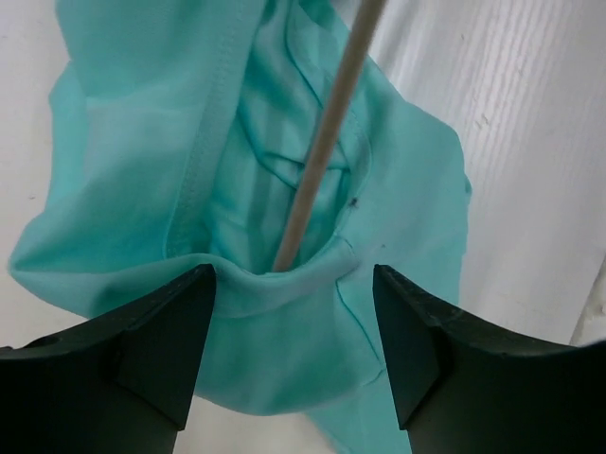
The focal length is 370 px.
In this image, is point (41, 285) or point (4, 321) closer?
point (41, 285)

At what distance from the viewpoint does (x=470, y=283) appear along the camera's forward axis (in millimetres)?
233

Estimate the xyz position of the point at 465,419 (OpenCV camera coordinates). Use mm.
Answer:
(29, 34, 66)

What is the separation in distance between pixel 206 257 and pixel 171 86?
81mm

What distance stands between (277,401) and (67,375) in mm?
140

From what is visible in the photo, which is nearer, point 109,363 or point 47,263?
point 109,363

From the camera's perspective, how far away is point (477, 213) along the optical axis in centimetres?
22.3

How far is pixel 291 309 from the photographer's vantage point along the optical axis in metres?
0.169

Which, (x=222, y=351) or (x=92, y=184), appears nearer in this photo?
(x=92, y=184)

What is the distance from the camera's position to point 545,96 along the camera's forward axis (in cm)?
20.7

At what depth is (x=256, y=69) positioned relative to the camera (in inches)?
6.66

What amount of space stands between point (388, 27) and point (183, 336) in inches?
7.56

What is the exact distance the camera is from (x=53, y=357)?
0.187ft

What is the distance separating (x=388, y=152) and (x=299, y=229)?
0.054 meters

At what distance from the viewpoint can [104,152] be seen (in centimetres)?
15.5

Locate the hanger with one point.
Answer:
(322, 151)

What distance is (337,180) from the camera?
6.83 inches

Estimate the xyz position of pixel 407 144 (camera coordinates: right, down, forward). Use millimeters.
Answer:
(47, -41, 171)
